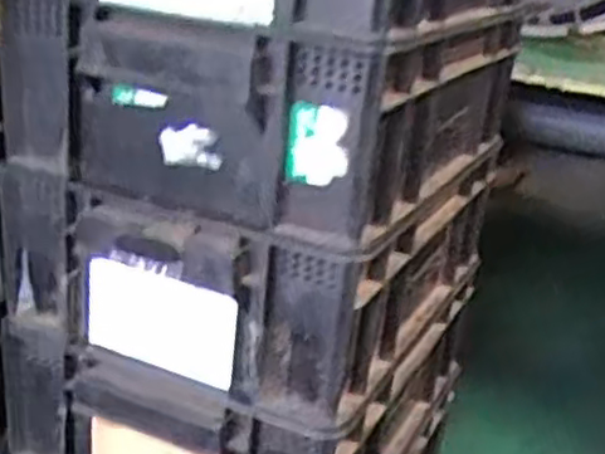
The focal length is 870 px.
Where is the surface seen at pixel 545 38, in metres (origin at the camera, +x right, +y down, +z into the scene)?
(0.442, -0.344, 1.571)

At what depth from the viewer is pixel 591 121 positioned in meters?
1.801

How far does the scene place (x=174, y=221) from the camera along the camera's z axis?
484 millimetres

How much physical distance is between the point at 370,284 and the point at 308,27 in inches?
5.91

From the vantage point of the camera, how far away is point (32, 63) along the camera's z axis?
0.510 meters

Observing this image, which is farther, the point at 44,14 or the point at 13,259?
the point at 13,259

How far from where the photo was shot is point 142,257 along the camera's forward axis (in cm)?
49.1

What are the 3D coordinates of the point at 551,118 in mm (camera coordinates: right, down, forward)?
(526, -228, 1820)

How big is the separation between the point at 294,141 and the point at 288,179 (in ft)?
0.071

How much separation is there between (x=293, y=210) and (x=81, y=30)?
0.152 m

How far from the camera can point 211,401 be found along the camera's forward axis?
510 mm

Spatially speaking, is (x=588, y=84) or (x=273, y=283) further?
(x=588, y=84)

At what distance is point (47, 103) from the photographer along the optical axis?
0.515 meters

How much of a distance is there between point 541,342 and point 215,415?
1143 millimetres

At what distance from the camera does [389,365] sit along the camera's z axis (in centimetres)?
56.2

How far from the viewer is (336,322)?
0.472 m

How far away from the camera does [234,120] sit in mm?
452

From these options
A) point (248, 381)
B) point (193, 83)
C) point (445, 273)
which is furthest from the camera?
point (445, 273)

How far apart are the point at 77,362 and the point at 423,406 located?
0.987ft

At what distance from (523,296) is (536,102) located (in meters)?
0.446

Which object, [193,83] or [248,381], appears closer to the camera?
[193,83]

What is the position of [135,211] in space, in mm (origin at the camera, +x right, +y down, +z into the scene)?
(-95, -9, 495)

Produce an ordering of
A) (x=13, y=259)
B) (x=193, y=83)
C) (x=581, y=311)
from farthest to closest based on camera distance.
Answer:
(x=581, y=311) → (x=13, y=259) → (x=193, y=83)
